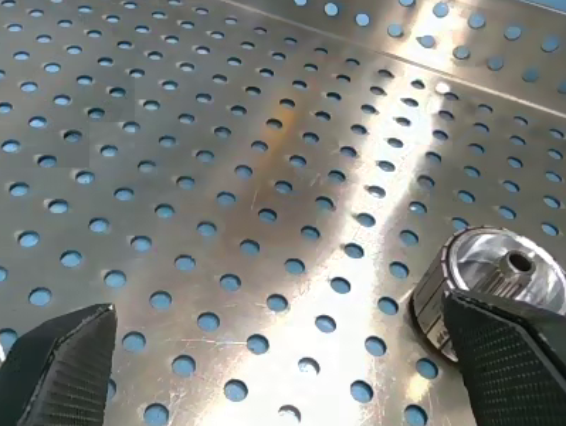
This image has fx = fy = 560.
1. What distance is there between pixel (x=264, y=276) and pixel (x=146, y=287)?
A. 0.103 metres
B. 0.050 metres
B. 0.050 metres
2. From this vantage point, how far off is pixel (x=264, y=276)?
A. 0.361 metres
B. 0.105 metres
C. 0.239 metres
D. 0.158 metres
C. 0.239 metres
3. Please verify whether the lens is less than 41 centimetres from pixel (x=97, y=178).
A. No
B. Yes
B. Yes
